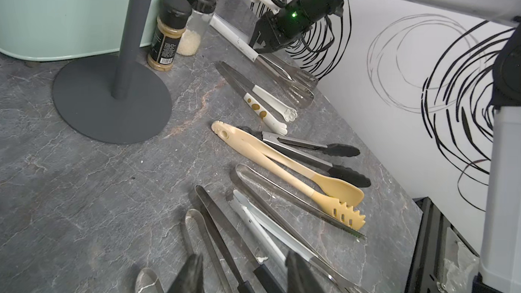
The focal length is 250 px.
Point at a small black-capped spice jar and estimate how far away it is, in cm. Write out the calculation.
Position in the image: (174, 10)
Edge pixels: (155, 29), (181, 35)
Apparent size = sqrt((181 - 155)**2 + (35 - 29)**2) = 27 px
Real size ~ 3.7 cm
Distance = focal length * real size / apparent size = 250 * 3.7 / 27 = 34.3 cm
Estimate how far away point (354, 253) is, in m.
0.382
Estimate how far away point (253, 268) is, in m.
0.285
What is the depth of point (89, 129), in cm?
28.6
